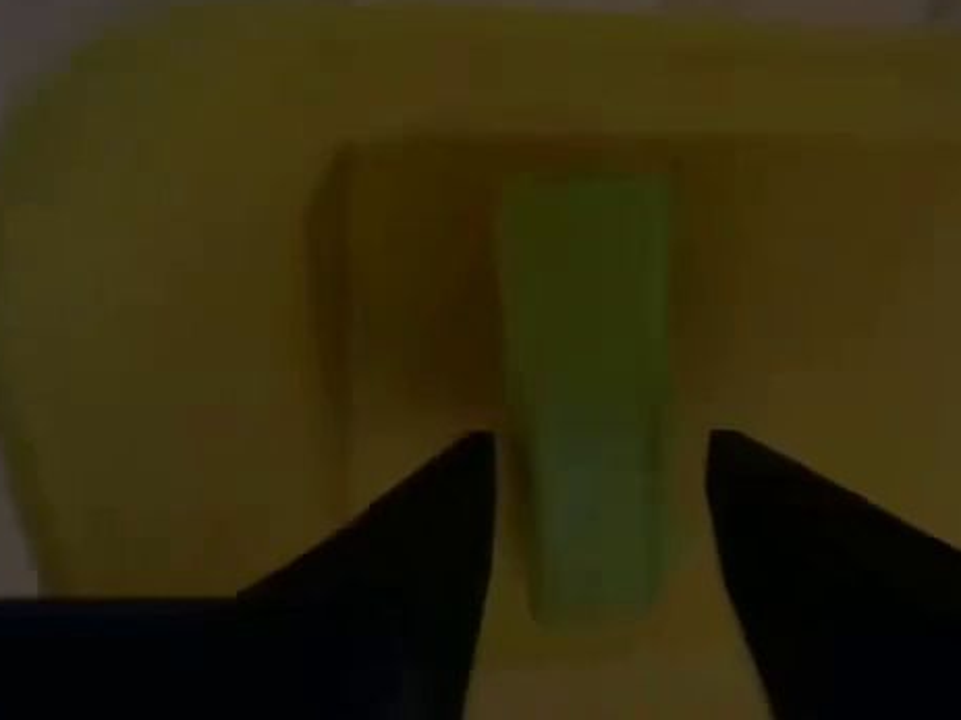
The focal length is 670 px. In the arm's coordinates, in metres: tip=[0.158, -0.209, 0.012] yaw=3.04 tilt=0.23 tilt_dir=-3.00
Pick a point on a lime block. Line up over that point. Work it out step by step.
Lime block: pixel (586, 389)
Spot straight below the gripper: (587, 448)
Error right in the image ~ 0.000 m
Error up in the image ~ 0.011 m
Image right, in the arm's axes = (cos(yaw), sin(yaw)) = (cos(3.04), sin(3.04)) = (-0.995, 0.101)
Image up, in the arm's axes = (-sin(yaw), cos(yaw)) = (-0.101, -0.995)
Move = error right * image right + error up * image up = 0.000 * (-0.995, 0.101) + 0.011 * (-0.101, -0.995) = (-0.001, -0.011) m
Target = tip + move = (0.158, -0.209) + (-0.001, -0.011) = (0.157, -0.220) m
Length of the move = sqrt((-0.001)**2 + (-0.011)**2) = 0.011 m
Lined up already (within 0.02 m)? 0.011 < 0.02, so yes
